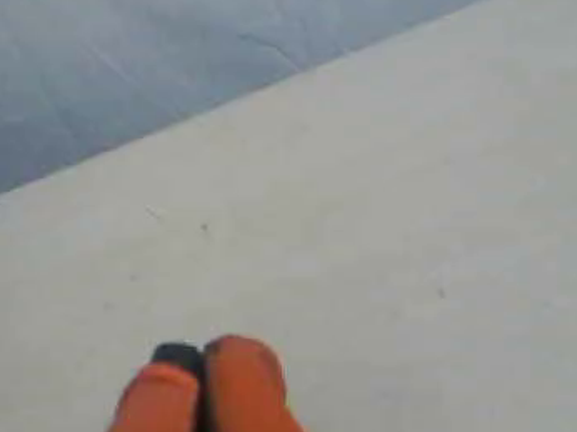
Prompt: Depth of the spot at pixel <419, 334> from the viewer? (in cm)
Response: Maybe 40.0 centimetres.

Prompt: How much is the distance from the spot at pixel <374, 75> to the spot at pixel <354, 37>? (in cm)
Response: Around 16.0 centimetres, point to point.

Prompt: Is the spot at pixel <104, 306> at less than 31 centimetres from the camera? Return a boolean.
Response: false

